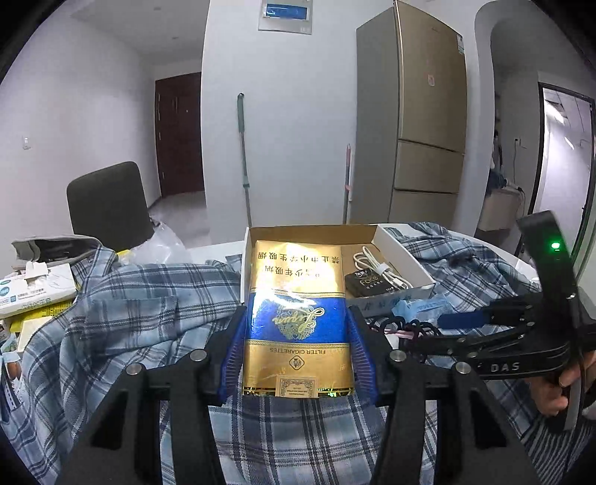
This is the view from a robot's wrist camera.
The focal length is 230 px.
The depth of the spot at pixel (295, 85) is 1.089 metres.
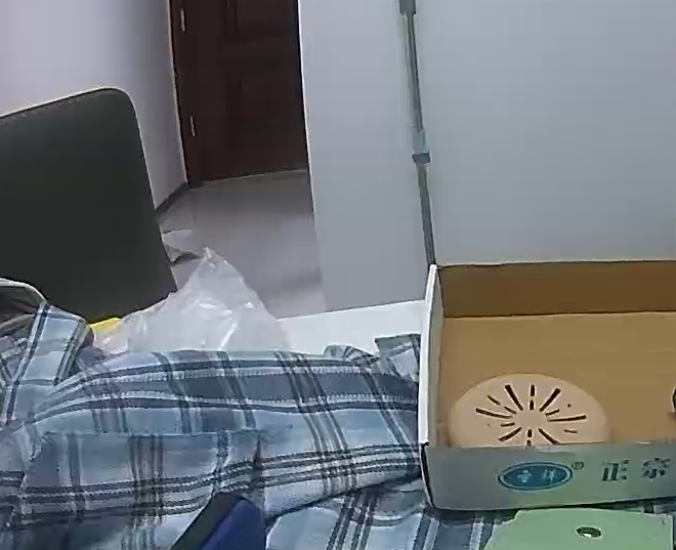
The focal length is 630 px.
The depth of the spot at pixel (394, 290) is 1.530 metres.
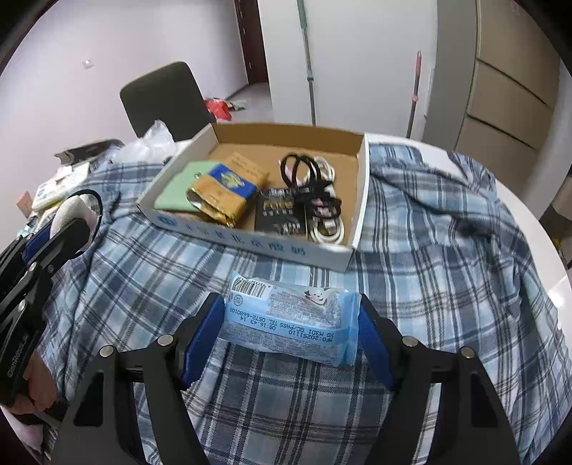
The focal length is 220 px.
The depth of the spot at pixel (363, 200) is 0.183 metres.
